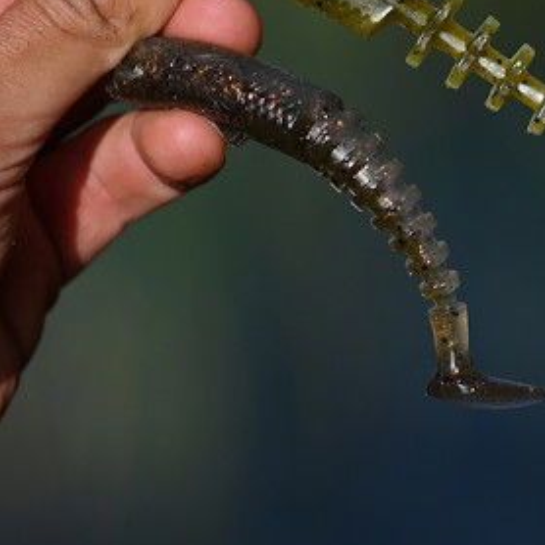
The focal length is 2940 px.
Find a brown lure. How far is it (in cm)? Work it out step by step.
Position in the image: (336, 161)
Endpoints: (159, 36), (544, 393)
Size in the image = √((544 − 159)² + (393 − 36)²) = 525 px
Physical size ≈ 8.8 cm
Depth = focal length × physical size / size in the image = 2940 × 8.8 / 525 = 49.3 cm
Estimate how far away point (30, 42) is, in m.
0.494
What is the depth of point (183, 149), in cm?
55.1
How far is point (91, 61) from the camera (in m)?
0.502
